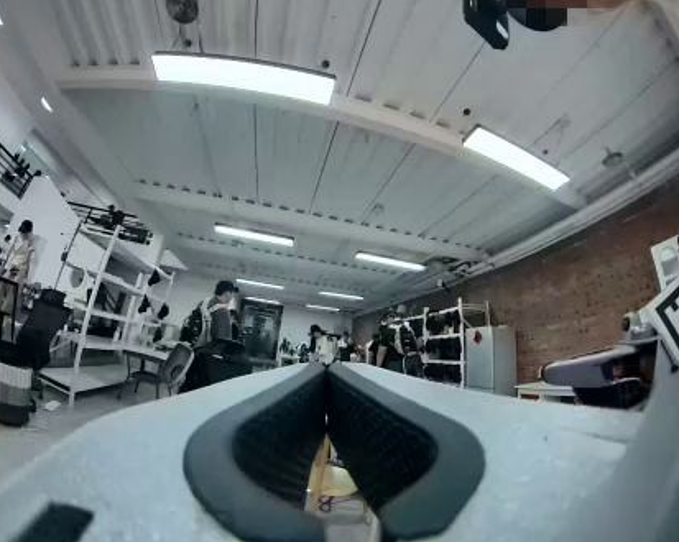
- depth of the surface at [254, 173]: 245 cm.
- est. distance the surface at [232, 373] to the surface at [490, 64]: 273 cm.
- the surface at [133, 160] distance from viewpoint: 218 cm.
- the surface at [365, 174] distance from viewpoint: 236 cm.
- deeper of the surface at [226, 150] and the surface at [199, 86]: The surface at [226, 150].
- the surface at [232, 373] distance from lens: 162 cm.
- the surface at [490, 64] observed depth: 112 cm.
